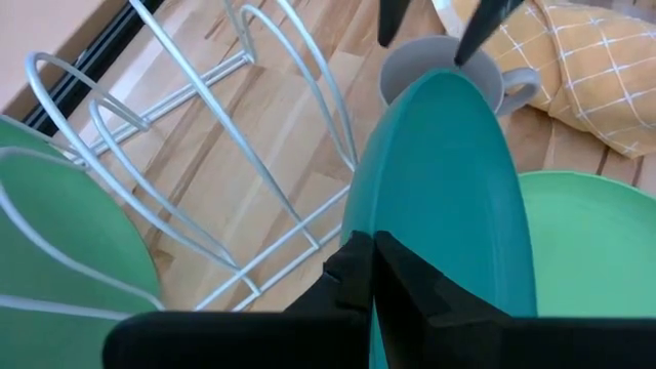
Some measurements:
closer one? the spot at pixel <504, 27> / the spot at pixel <155, 301>

The spot at pixel <155, 301>

What's the z-distance of the spot at pixel <472, 264> from the camera (cm)?

Approximately 18.8 cm

Work out how far the spot at pixel <562, 176> is from the camera's viewpoint. Use cm.

Approximately 29.6 cm

depth of the spot at pixel <628, 270>
Use cm.

Approximately 29.1 cm

How far is the spot at pixel <341, 86> from me, looking through this camera (cm)?

Approximately 39.5 cm

Say the depth of the spot at pixel <321, 256>. Use cm.

Approximately 32.5 cm

Distance of the spot at pixel <321, 256> relative to the spot at pixel <504, 27> (cm)?

Approximately 32.4 cm

